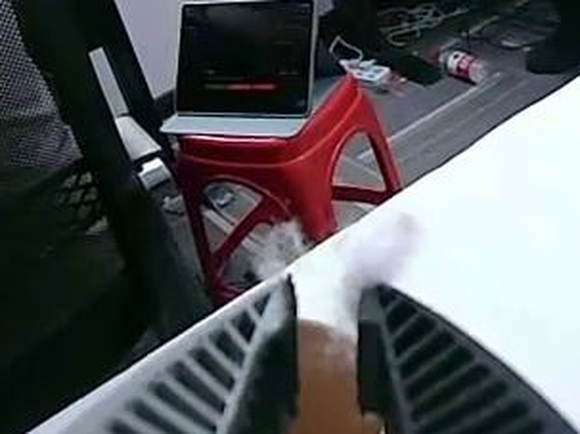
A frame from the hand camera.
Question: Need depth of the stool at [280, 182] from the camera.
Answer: Maybe 133.7cm.

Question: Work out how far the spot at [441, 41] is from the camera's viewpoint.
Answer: Around 240.9cm.

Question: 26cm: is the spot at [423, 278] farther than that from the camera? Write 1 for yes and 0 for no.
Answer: 1

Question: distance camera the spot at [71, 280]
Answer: Its depth is about 86.2cm.

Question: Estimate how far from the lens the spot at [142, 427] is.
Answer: That's 10.1cm.

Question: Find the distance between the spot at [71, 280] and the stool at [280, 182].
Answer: It's about 52.6cm.

